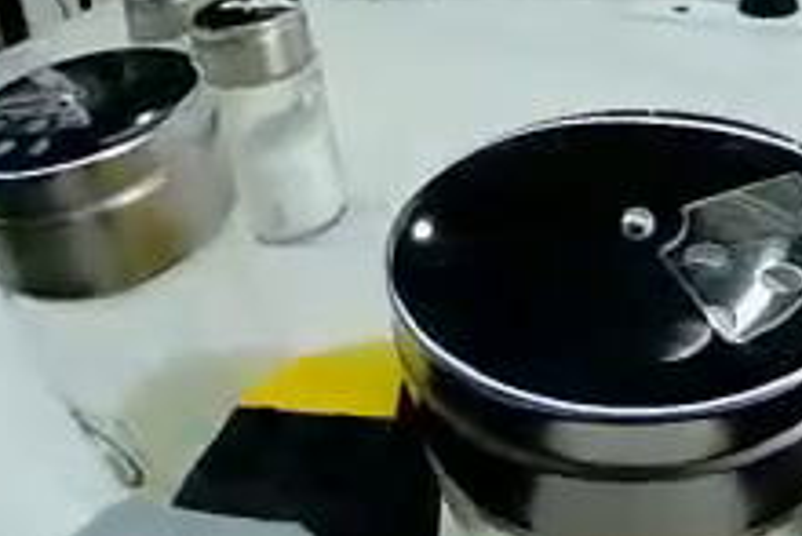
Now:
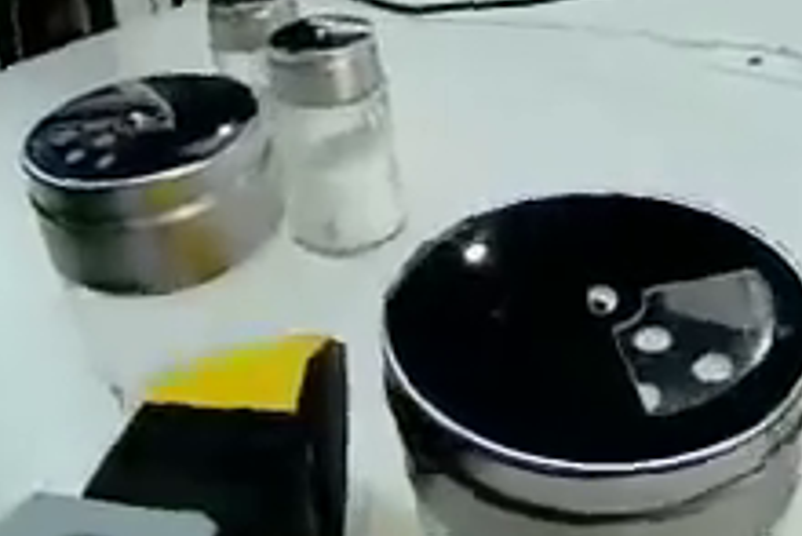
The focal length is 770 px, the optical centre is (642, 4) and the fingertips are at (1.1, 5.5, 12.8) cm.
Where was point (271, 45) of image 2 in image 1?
[194, 26]
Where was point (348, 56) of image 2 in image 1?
[276, 28]
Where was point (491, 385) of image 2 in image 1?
[522, 330]
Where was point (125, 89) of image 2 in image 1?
[45, 81]
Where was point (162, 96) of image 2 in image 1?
[81, 90]
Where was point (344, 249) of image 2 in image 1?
[290, 237]
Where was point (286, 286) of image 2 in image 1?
[239, 277]
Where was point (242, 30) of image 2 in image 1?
[162, 16]
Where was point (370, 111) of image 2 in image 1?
[303, 87]
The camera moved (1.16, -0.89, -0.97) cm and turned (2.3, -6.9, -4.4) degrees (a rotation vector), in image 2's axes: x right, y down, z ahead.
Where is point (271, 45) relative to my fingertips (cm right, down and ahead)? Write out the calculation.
Match in image 1: (194, 26)
Lens distortion: too large to triangulate
Depth by eye ≈ 26.4 cm
Right of the camera ≈ -13.9 cm
Down from the camera ≈ 1.5 cm
From the fingertips = (right, down, depth) - fingertips = (-13.9, 1.5, 26.4) - (1.1, 5.5, 12.8) = (-15.0, -4.0, 13.6) cm
If I closed now, would that point be between the fingertips? no
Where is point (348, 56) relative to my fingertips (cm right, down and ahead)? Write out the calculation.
Match in image 1: (276, 28)
Lens distortion: too large to triangulate
Depth by eye ≈ 26.4 cm
Right of the camera ≈ -10.7 cm
Down from the camera ≈ 1.9 cm
From the fingertips = (right, down, depth) - fingertips = (-10.7, 1.9, 26.4) - (1.1, 5.5, 12.8) = (-11.8, -3.6, 13.6) cm
If I closed now, would that point be between the fingertips? no
